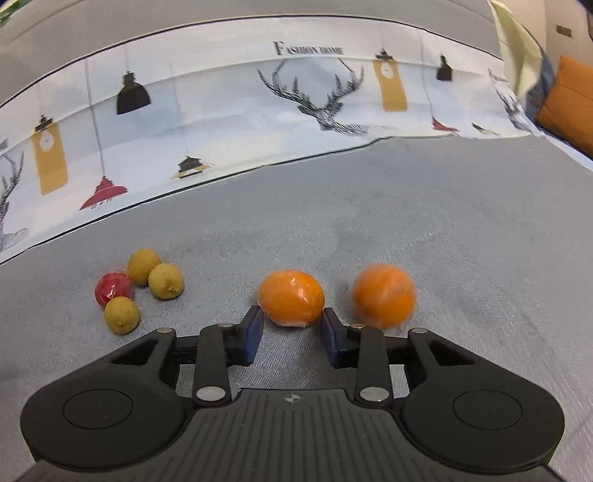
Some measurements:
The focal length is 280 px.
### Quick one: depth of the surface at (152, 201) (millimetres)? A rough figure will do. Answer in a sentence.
The distance between the camera and the surface at (152, 201) comes out to 294mm.

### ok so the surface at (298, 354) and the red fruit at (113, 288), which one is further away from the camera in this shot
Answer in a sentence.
Between the surface at (298, 354) and the red fruit at (113, 288), the one lying at greater depth is the red fruit at (113, 288).

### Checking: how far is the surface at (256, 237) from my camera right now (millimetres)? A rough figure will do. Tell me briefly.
The surface at (256, 237) appears at a camera distance of 228mm.

